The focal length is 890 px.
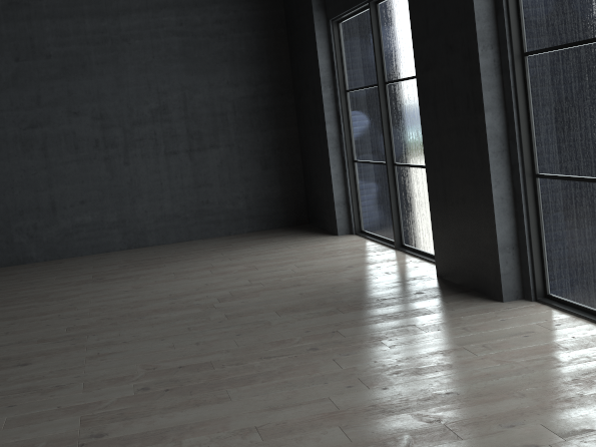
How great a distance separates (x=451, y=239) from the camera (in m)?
7.41

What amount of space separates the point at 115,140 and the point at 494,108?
6913 millimetres

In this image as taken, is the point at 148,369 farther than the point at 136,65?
No

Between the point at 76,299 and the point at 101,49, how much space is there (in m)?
4.40

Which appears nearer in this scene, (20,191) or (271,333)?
(271,333)

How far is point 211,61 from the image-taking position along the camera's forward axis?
40.3ft

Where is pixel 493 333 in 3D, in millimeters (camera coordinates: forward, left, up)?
(5755, -1263, -707)

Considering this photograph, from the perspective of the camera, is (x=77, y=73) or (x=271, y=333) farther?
(x=77, y=73)

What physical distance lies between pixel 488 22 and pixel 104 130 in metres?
6.98

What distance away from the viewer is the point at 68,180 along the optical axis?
12018 mm

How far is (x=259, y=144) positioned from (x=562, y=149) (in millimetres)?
7018

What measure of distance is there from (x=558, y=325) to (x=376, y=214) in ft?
15.7

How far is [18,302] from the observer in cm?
908

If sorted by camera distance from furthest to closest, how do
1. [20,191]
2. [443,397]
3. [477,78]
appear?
[20,191], [477,78], [443,397]

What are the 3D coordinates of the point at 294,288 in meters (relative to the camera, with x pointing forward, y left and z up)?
(8.08, 0.03, -0.58)

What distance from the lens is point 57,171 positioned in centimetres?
1198

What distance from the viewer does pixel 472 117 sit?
261 inches

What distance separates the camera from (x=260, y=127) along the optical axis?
1251 centimetres

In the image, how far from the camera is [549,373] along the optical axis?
15.8ft

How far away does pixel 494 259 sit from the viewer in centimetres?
661

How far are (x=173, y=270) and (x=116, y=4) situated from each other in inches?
162

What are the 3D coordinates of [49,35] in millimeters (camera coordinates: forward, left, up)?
(11792, 3308, 2503)

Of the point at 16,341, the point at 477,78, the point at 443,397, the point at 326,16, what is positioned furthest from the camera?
the point at 326,16
